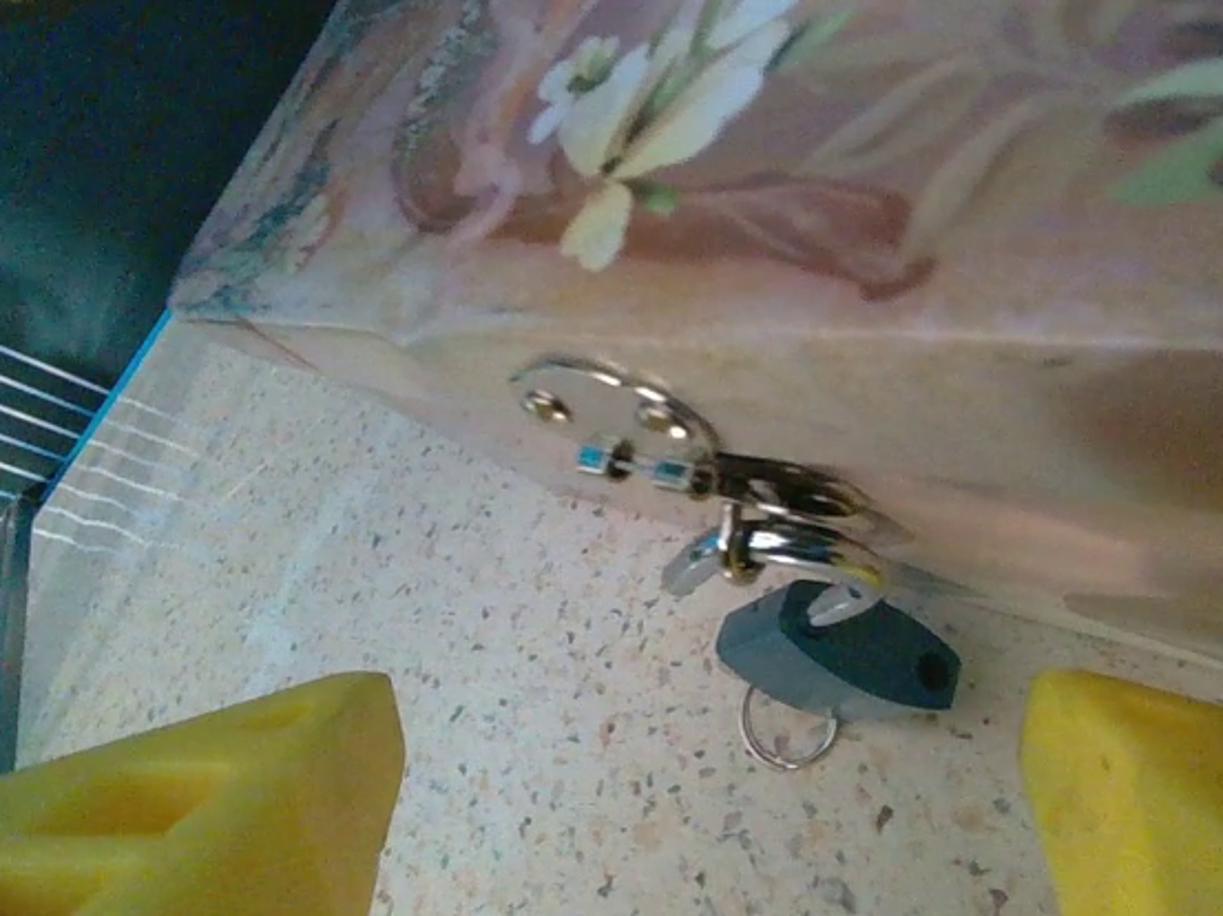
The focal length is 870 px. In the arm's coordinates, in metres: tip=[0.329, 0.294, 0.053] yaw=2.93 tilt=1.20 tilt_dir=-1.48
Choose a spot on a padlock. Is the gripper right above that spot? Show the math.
Padlock: pixel (841, 658)
Going straight down, the gripper lands at: (895, 785)
Gap right in the picture ≈ 0.006 m, ignoring height (the point only appears left of the landing spot because of the viewpoint)
Gap up in the picture ≈ 0.011 m
Picture right, in the arm's axes = (cos(yaw), sin(yaw)) = (cos(2.93), sin(2.93)) = (-0.978, 0.210)
Picture up, in the arm's axes = (-sin(yaw), cos(yaw)) = (-0.210, -0.978)
Move = gap right * picture right + gap up * picture up = 0.006 * (-0.978, 0.210) + 0.011 * (-0.210, -0.978) = (-0.008, -0.009) m
Target = tip + move = (0.329, 0.294) + (-0.008, -0.009) = (0.321, 0.285) m
Distance to move = sqrt((-0.008)^2 + (-0.009)^2) = 0.012 m
Lined up (within 0.02 m)? 0.012 < 0.02, so yes
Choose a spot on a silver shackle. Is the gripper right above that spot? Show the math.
Silver shackle: pixel (790, 549)
Going straight down, the gripper lands at: (895, 785)
Gap right in the picture ≈ 0.016 m, ignoring height (the point only appears left of the landing spot because of the viewpoint)
Gap up in the picture ≈ 0.013 m
Picture right, in the arm's axes = (cos(yaw), sin(yaw)) = (cos(2.93), sin(2.93)) = (-0.978, 0.210)
Picture up, in the arm's axes = (-sin(yaw), cos(yaw)) = (-0.210, -0.978)
Move = gap right * picture right + gap up * picture up = 0.016 * (-0.978, 0.210) + 0.013 * (-0.210, -0.978) = (-0.018, -0.009) m
Target = tip + move = (0.329, 0.294) + (-0.018, -0.009) = (0.311, 0.285) m
Distance to move = sqrt((-0.018)^2 + (-0.009)^2) = 0.02012 m
Lined up (within 0.02 m)? 0.02012 >= 0.02, so no
